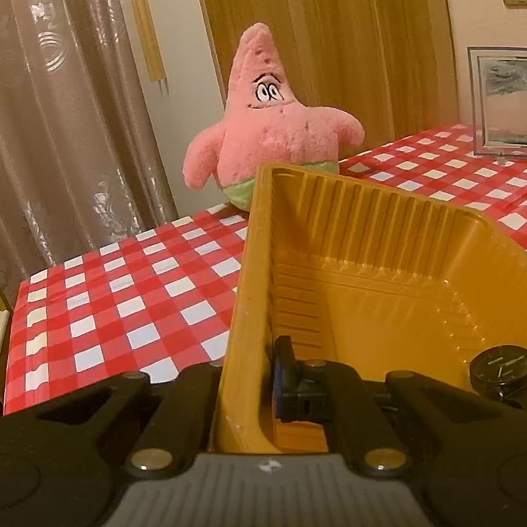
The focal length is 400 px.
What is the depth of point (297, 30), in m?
0.537
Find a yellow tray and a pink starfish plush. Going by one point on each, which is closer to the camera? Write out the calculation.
Yellow tray: at (379, 279), depth ~ 30.9 cm
Pink starfish plush: at (266, 124), depth ~ 45.2 cm
Compare the depths: 30.9 < 45.2
Closer to the camera: yellow tray
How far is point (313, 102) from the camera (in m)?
0.592
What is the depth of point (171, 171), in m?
1.207
